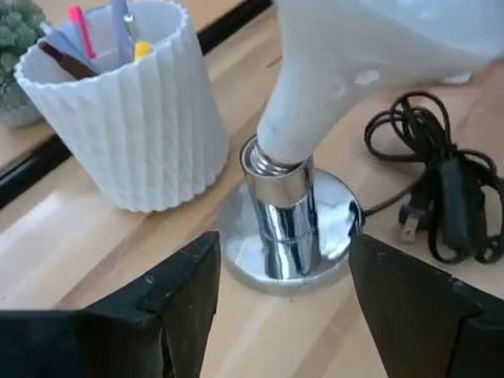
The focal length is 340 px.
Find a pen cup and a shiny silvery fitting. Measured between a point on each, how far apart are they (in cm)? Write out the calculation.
Pen cup: pixel (132, 117), depth ≈ 20.6 cm
Shiny silvery fitting: pixel (289, 218), depth ≈ 20.2 cm
Gap across the image ≈ 11.3 cm
Depth gap = 20.6 − 20.2 = 0.4 cm
Distance = √(gap across the image² + depth gap²) = √(11.3² + 0.4²) = 11.3 cm
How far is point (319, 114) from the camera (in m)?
0.146
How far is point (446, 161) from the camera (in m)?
0.221
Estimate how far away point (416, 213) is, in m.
0.215
